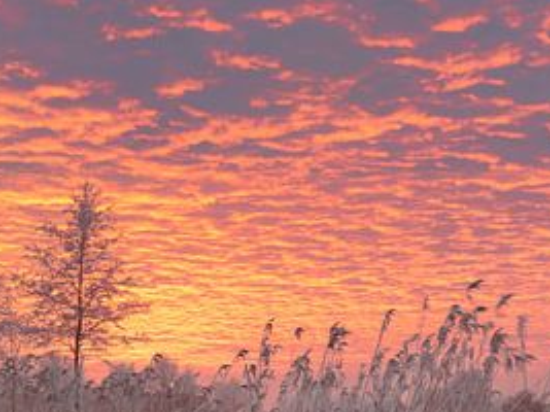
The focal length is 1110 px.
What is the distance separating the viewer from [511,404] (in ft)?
33.3

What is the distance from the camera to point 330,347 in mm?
10263

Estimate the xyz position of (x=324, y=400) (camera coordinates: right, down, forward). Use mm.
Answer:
(405, 1689, 9908)

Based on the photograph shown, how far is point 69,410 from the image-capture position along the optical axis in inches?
394

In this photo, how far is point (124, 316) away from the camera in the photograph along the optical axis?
31.0m

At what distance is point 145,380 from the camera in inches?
407

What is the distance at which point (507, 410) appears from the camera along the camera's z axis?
10.1 m

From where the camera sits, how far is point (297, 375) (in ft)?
33.4

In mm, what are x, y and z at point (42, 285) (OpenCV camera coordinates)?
(-6406, 2210, 30176)

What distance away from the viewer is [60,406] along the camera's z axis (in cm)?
1035

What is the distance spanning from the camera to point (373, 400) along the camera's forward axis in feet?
32.1

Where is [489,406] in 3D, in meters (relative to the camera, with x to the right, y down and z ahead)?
(1.77, 1.70, 9.92)
